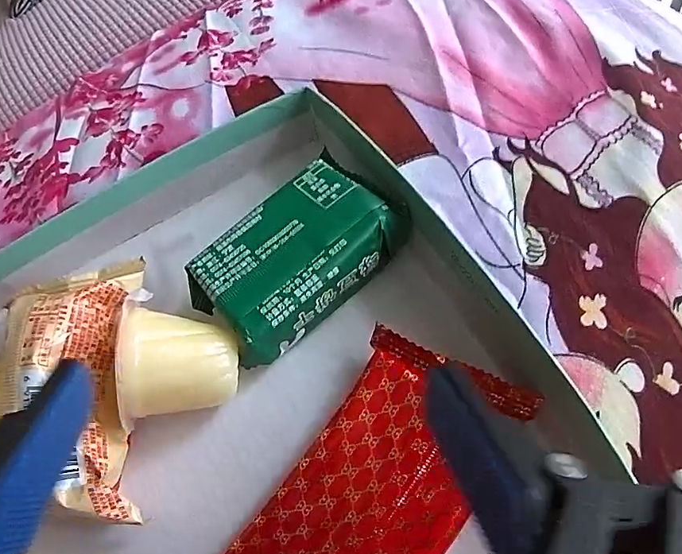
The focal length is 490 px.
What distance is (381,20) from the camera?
0.268 metres

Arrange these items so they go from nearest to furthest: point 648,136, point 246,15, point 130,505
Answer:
1. point 130,505
2. point 648,136
3. point 246,15

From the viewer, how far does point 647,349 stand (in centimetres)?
15.2

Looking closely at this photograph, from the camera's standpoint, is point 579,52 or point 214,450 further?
point 579,52

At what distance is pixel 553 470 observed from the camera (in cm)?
7.5

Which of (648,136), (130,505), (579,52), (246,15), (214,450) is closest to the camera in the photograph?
(130,505)

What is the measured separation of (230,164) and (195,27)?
0.160 meters

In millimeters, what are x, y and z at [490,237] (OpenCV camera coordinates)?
(60, -15, 188)

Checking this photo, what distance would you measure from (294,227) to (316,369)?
5.0 cm

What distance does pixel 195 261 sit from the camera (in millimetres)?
167

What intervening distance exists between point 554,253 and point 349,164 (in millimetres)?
92

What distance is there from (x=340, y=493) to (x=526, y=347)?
7.0cm

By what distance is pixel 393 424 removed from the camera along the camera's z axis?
0.145m

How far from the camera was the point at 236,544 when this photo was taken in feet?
0.444

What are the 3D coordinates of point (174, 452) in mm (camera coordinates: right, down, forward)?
(-57, 64, 160)

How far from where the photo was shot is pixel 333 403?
163 mm

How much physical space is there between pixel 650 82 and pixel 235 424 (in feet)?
0.862

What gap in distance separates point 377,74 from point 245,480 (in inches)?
8.10

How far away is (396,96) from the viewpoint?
0.235m

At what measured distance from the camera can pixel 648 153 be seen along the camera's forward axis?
19.1 cm

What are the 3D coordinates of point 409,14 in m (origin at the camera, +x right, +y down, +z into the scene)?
(0.047, -0.157, 0.266)

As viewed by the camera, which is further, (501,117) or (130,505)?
(501,117)

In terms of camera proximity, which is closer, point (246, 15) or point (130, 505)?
point (130, 505)
